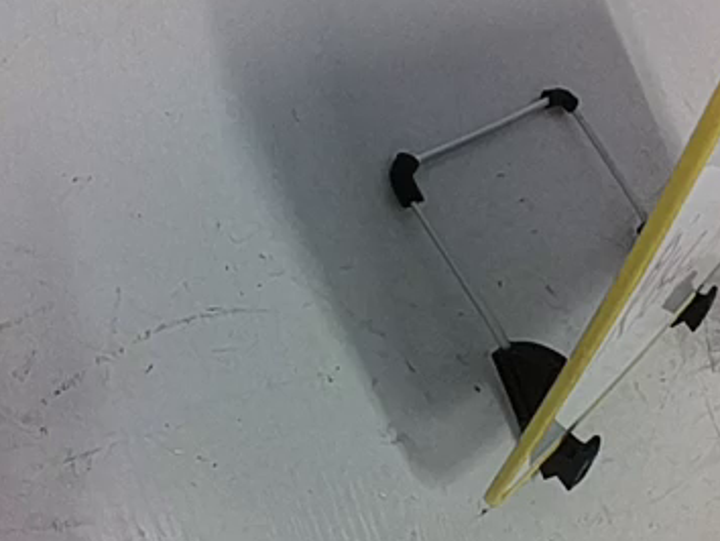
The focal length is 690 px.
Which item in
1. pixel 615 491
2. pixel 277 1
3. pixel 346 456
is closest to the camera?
pixel 346 456

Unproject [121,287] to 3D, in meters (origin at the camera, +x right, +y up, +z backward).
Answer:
(-0.086, -0.006, -0.241)

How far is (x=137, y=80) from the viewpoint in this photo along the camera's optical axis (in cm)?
26.2

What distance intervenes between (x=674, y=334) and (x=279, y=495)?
0.922 feet

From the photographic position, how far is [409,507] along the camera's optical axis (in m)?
0.279

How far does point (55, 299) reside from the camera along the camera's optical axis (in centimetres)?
22.7

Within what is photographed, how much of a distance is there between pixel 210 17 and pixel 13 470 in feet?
0.660

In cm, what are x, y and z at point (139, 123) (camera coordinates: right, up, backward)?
(-8.7, 5.7, -25.9)

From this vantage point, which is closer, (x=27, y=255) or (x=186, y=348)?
(x=27, y=255)

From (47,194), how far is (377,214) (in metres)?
0.142

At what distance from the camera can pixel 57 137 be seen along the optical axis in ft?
0.790

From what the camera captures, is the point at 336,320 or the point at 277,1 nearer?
the point at 336,320

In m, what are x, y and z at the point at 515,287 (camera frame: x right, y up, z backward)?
(0.078, -0.009, -0.342)

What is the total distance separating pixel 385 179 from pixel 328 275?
57 mm

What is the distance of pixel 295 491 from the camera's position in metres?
0.255

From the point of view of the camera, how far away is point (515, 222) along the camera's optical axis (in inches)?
13.90

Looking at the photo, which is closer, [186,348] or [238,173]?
[186,348]

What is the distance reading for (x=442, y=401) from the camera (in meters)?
0.301

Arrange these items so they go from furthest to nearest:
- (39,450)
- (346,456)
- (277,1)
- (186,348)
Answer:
(277,1), (346,456), (186,348), (39,450)

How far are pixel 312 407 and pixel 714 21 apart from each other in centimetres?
56.6

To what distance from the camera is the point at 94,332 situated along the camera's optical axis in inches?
9.11

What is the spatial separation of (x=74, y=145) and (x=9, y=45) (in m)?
0.050

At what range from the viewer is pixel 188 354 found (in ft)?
0.813
